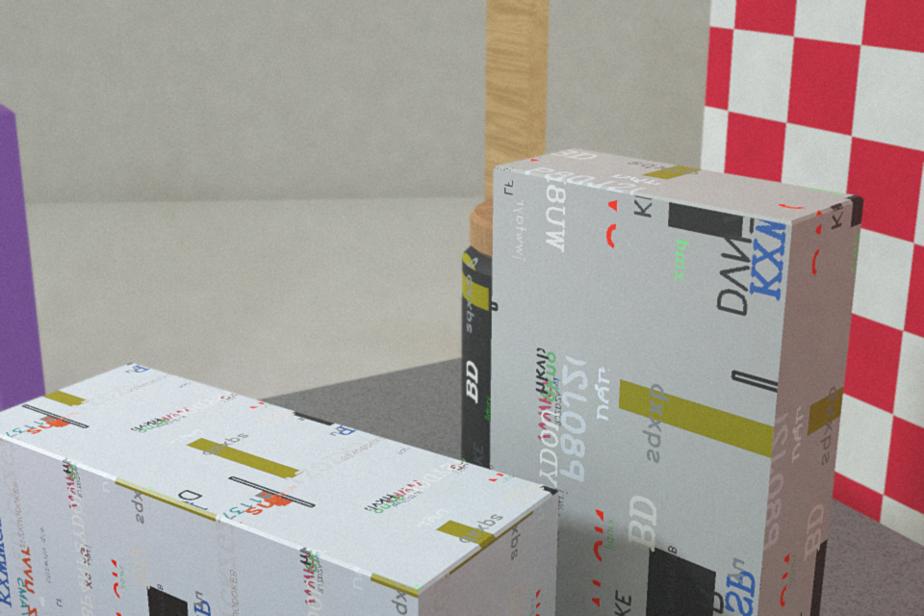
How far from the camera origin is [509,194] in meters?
0.349

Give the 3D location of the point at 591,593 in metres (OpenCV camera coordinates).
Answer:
(0.038, 0.083, 0.363)

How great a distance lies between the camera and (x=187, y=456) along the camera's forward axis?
1.159 feet

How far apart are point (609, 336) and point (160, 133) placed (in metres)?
3.614

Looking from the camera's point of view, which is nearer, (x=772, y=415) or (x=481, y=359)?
(x=772, y=415)

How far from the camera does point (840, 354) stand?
12.86 inches

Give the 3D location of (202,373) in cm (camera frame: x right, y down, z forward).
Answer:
(-51.3, 13.0, 246.1)

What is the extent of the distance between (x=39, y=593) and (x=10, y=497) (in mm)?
31

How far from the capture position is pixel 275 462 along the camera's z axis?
0.350 metres

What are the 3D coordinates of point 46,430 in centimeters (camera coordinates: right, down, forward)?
(-12.4, 3.6, 37.0)

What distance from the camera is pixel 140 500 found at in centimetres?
33.6

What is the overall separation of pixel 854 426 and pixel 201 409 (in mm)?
421

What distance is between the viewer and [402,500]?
0.328 m

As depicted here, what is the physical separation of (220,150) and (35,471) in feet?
11.628

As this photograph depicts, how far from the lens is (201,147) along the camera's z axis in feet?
12.480

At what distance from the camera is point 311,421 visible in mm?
378

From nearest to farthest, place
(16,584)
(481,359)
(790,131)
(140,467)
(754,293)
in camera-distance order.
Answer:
(754,293) → (140,467) → (16,584) → (481,359) → (790,131)

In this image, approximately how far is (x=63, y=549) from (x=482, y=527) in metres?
0.132

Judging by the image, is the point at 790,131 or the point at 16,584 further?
the point at 790,131

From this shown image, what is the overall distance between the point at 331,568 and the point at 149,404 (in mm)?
116

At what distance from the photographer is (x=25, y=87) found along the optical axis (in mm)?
3704

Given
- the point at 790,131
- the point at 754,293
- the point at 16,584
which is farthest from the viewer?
the point at 790,131

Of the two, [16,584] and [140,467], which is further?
[16,584]
